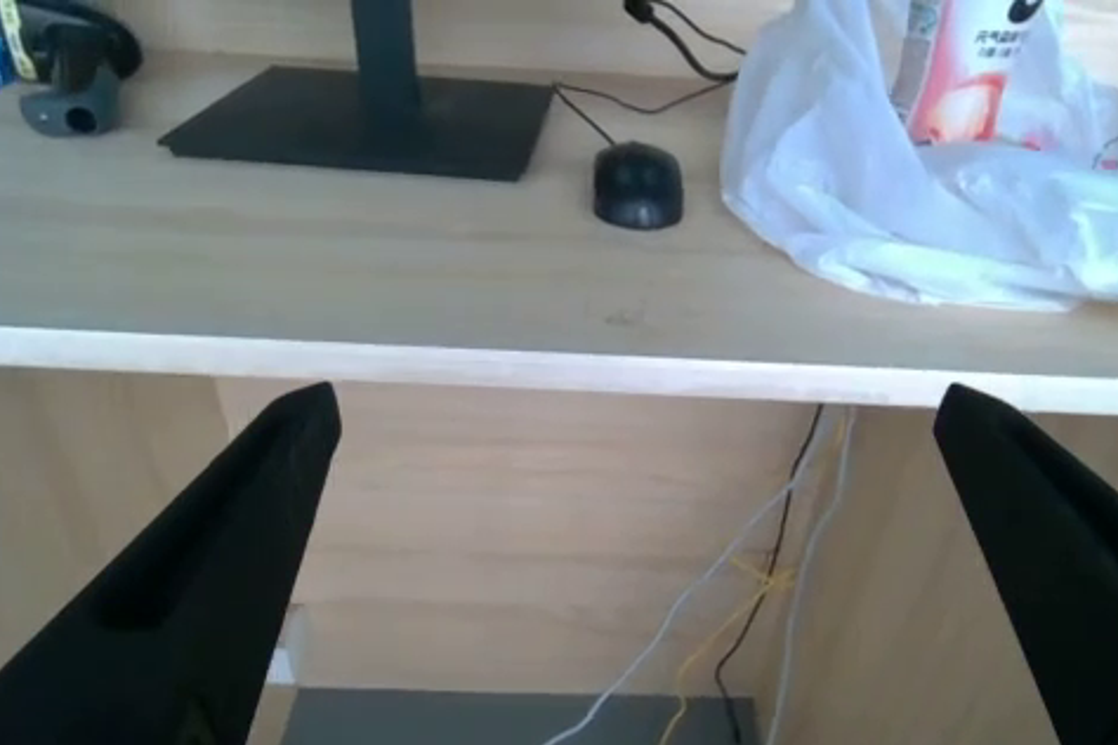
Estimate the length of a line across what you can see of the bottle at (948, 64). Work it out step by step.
Physical size ≈ 5.5 cm
Opposite edges: (905, 55), (1008, 77)
Size in the image = √((1008 − 905)² + (77 − 55)²) = 105 px
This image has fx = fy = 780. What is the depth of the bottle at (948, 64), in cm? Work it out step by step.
Depth = focal length × physical size / size in the image = 780 × 5.5 / 105 = 40.9 cm
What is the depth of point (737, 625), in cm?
115.7
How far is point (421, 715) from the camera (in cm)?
123.8
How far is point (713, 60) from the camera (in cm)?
70.0
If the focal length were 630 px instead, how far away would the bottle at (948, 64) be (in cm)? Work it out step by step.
Depth = focal length × physical size / size in the image = 630 × 5.5 / 105 = 33.0 cm
